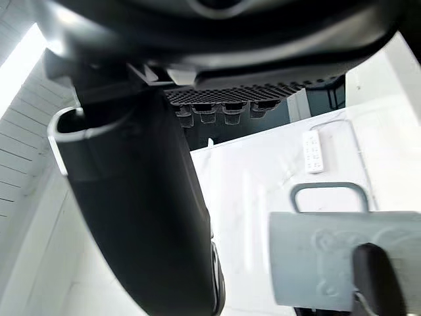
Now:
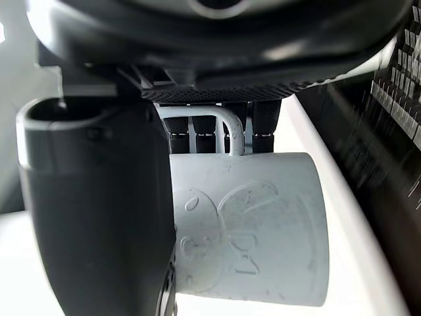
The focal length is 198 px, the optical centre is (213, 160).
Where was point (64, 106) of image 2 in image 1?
on the gripper
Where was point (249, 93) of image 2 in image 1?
on the gripper
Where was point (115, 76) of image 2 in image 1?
on the gripper
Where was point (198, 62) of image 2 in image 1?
on the gripper
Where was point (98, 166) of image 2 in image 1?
on the gripper
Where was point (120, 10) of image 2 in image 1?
on the gripper
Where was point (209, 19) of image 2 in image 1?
on the gripper
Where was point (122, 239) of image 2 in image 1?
on the gripper
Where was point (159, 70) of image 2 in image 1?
on the gripper
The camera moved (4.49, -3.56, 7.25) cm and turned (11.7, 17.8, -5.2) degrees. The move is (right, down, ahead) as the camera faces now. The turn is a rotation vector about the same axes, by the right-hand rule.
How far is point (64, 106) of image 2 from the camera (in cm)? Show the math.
In image 1: it moves with the camera, so can't triangulate
Depth by eye: about 4.6 cm
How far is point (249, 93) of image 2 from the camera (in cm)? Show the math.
In image 1: it moves with the camera, so can't triangulate
Depth by eye: about 7.5 cm
